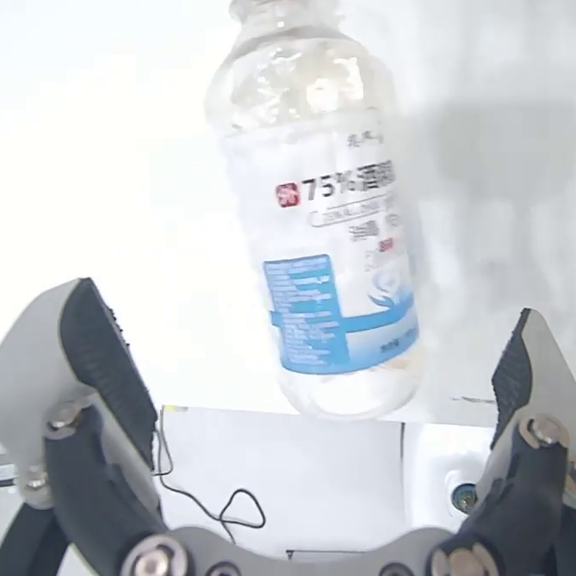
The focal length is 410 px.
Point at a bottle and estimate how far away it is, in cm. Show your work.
Pixel: (296, 98)
Endpoints: (235, 193), (389, 151)
Size in pixels = √((389 − 235)² + (193 − 151)²) = 160 px
Real size ≈ 5.6 cm
Distance = focal length × real size / size in pixels = 410 × 5.6 / 160 = 14.3 cm
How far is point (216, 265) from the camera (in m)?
0.226
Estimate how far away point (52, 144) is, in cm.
22.0
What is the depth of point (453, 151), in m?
0.181
